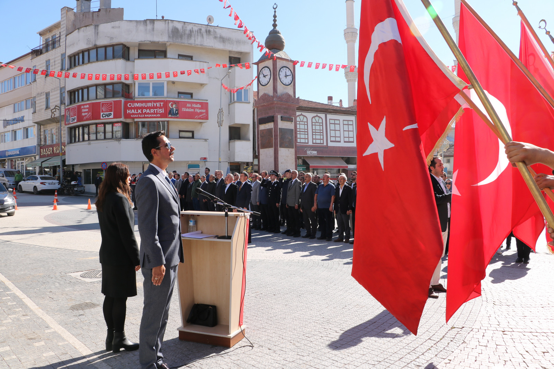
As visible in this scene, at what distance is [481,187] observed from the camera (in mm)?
3146

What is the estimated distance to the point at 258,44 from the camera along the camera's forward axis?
16.9 m

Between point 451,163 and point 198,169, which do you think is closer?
point 198,169

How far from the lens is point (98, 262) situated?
783cm

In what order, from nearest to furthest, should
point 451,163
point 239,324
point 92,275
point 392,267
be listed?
point 392,267 → point 239,324 → point 92,275 → point 451,163

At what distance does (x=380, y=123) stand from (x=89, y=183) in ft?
126

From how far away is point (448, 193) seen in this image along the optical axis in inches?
256

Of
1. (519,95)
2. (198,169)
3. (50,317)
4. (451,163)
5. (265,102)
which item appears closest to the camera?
(519,95)

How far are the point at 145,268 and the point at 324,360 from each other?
1.81 metres

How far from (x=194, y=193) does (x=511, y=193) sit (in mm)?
13396

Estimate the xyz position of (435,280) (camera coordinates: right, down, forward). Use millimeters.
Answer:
(2376, 1442, 5758)

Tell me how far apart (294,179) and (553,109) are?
9259 millimetres

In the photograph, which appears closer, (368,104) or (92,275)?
(368,104)

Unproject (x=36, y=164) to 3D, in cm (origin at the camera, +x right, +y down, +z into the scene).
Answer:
(-2672, -223, 4262)

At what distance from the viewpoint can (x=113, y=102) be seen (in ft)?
110

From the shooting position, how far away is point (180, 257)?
3449 millimetres

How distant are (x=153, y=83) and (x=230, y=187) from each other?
26.0 m

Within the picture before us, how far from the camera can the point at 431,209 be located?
2.47m

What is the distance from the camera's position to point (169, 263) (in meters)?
3.23

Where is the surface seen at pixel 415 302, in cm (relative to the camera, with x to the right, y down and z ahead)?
(91, 78, 252)

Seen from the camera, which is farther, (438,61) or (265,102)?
(265,102)

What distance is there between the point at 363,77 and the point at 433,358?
2.64 metres

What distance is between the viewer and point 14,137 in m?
50.2
